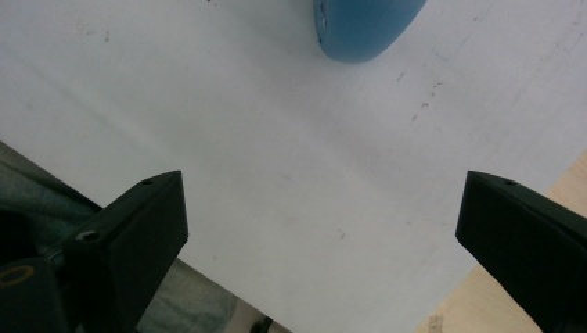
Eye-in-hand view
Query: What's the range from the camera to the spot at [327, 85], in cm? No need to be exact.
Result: Approximately 22 cm.
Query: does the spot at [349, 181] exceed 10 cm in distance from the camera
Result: yes
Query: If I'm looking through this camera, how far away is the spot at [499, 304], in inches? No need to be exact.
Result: The depth is 11 in.
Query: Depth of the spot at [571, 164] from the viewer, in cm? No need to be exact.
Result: 22 cm or so.
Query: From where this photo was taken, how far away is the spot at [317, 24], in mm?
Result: Maybe 195 mm.
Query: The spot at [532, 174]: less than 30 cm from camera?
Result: yes
